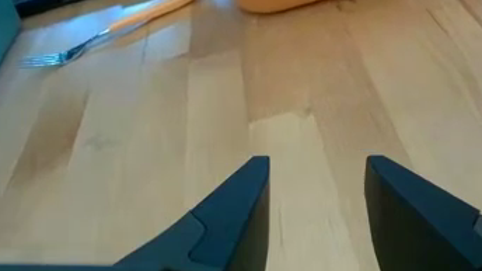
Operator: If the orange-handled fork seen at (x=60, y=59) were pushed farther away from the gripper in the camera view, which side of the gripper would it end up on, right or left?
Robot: left
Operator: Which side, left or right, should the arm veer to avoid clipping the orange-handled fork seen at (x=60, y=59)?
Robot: right
